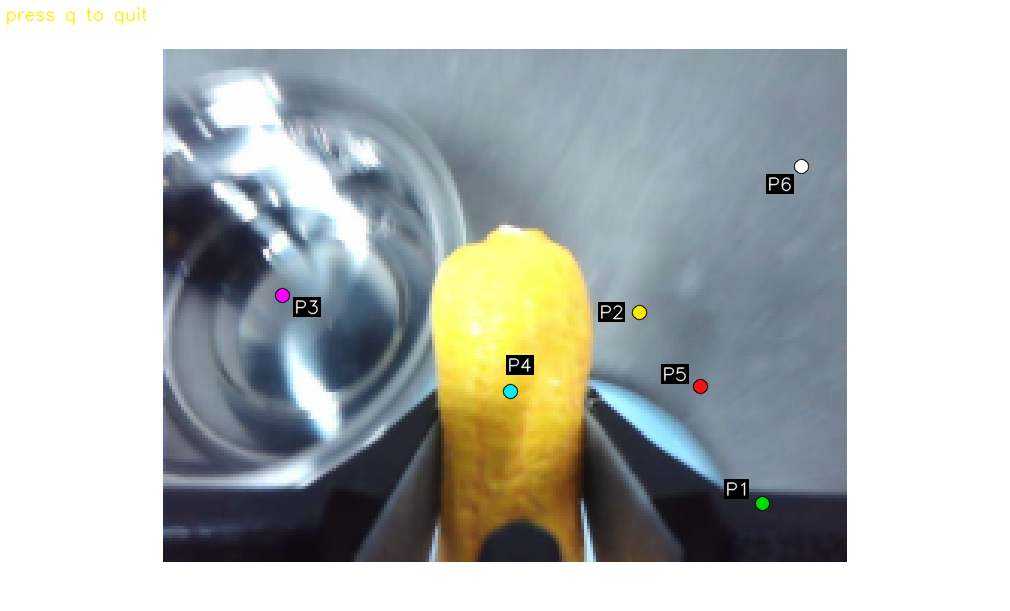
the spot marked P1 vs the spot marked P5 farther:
The spot marked P5
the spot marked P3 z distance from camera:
34.2 centimeters
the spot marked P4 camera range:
9.6 centimeters
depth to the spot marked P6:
39.6 centimeters
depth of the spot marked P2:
36.6 centimeters
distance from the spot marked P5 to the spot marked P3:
30.4 centimeters
